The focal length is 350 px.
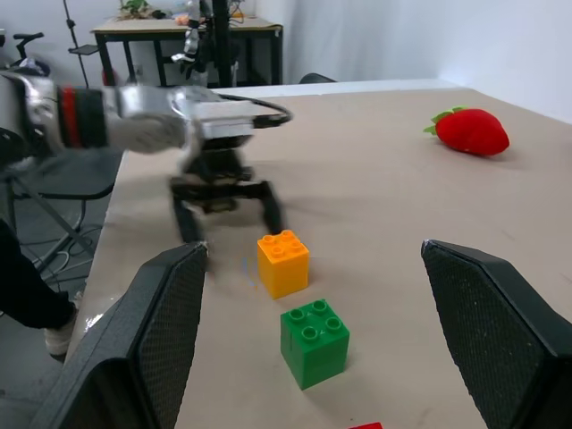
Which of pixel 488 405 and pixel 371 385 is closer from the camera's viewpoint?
pixel 488 405

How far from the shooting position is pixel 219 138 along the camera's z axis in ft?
0.898

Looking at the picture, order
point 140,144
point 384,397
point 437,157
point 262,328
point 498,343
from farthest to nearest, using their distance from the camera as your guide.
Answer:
point 437,157 > point 140,144 > point 262,328 > point 384,397 > point 498,343

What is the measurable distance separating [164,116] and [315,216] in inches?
6.77

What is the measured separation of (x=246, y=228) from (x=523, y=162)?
39.5cm

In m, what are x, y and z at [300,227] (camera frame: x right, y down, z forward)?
(0.017, 0.013, 0.349)

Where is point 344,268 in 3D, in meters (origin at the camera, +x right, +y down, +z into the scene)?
(0.051, 0.045, 0.300)

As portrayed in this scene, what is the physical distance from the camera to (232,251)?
0.319 meters

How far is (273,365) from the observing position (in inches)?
8.79

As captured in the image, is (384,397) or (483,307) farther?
(384,397)

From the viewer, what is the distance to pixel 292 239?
0.894ft

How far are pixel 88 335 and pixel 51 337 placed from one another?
3.689 ft

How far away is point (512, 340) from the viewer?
2.56 inches

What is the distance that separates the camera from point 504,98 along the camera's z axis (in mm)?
759

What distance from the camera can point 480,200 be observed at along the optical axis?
397 millimetres

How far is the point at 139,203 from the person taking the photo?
390 mm

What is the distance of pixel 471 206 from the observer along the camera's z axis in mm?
386

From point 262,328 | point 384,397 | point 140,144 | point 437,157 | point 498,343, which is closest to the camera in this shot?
point 498,343

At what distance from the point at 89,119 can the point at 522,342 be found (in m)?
0.335

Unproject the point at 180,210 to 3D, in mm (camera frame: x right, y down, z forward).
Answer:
(-90, -3, 312)

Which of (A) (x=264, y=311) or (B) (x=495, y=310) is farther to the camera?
(A) (x=264, y=311)

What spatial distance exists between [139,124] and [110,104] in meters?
0.031

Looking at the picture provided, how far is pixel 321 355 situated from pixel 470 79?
86.8 cm
